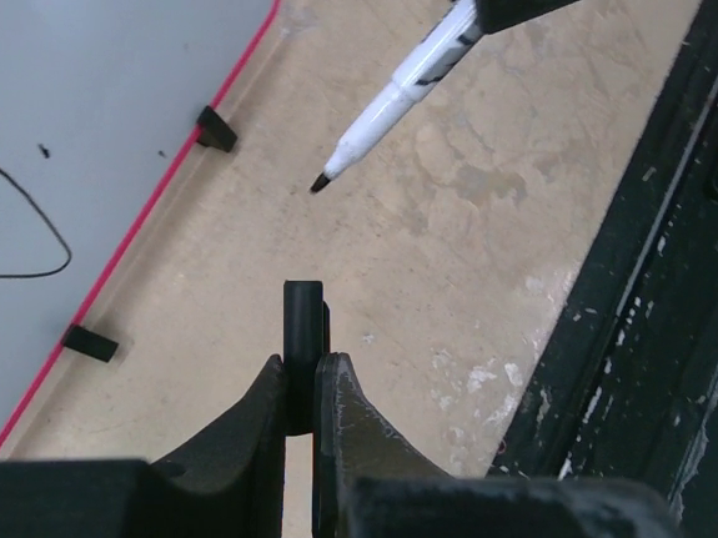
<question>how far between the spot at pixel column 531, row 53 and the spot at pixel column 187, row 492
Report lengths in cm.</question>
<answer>39.9 centimeters</answer>
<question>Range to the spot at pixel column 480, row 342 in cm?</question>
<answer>32.7 centimeters</answer>
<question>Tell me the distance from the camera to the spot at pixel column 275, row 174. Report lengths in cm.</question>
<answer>34.7 centimeters</answer>
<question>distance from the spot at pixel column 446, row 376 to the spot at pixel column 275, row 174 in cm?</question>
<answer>16.6 centimeters</answer>
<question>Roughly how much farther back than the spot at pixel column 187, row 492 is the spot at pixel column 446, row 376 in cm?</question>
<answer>27.8 centimeters</answer>
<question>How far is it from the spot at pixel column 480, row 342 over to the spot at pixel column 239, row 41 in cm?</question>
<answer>23.7 centimeters</answer>
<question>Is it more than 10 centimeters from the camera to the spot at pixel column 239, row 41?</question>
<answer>yes</answer>
